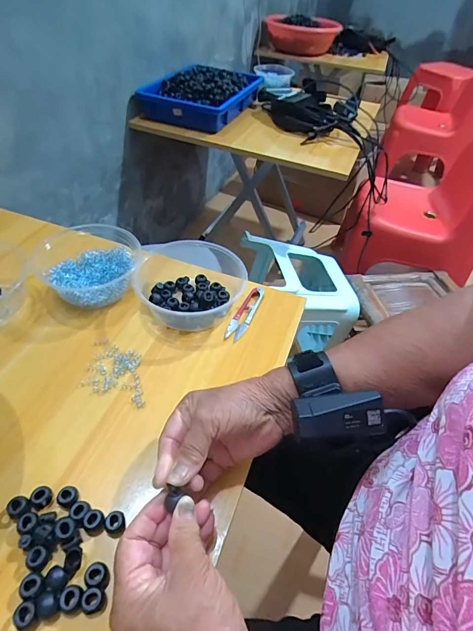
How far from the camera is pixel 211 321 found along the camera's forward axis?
1.570 ft

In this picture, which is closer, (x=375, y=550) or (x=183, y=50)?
(x=375, y=550)

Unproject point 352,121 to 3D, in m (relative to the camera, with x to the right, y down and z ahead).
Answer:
(0.319, -0.535, 1.003)

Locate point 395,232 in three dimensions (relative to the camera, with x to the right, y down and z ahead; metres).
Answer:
(0.445, -0.231, 1.019)

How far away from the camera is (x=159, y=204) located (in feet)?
4.280

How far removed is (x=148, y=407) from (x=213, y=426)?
0.123 metres

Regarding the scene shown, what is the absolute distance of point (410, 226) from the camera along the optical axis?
113.9cm

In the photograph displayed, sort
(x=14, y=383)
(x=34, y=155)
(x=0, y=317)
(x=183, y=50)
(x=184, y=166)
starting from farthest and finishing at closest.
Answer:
(x=184, y=166) > (x=183, y=50) > (x=34, y=155) > (x=0, y=317) > (x=14, y=383)

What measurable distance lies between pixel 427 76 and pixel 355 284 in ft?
5.407

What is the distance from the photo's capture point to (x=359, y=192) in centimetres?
120.1

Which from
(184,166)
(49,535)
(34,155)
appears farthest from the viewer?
(184,166)

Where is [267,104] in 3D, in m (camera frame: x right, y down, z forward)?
(0.090, -0.604, 1.043)

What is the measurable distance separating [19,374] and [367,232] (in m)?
0.911

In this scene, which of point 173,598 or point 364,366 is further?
point 364,366

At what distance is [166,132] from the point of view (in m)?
0.947

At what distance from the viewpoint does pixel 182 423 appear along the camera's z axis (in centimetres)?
32.8

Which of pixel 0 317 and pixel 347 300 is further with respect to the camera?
pixel 347 300

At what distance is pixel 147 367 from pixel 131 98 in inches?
30.83

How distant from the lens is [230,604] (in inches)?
9.25

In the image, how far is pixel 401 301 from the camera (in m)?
0.961

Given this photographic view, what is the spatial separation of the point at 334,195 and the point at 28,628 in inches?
57.77

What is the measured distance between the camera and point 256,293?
52.4 cm

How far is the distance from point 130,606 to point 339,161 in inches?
40.75
